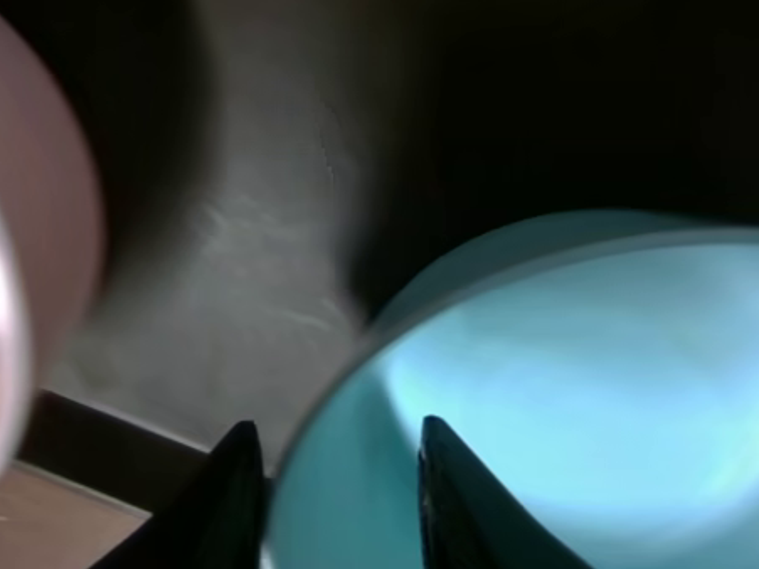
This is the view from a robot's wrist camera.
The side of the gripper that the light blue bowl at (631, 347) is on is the right.
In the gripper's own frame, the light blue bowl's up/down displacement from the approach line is 10 mm up.
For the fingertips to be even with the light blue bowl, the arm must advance 22 mm.
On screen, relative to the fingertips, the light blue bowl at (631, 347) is higher.
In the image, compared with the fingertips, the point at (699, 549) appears lower.
